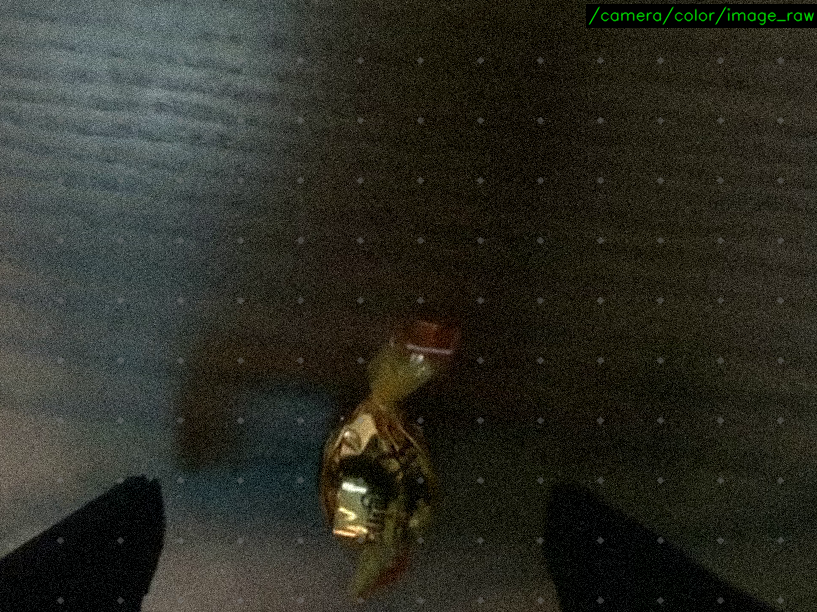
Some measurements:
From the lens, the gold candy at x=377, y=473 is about 9 cm away.
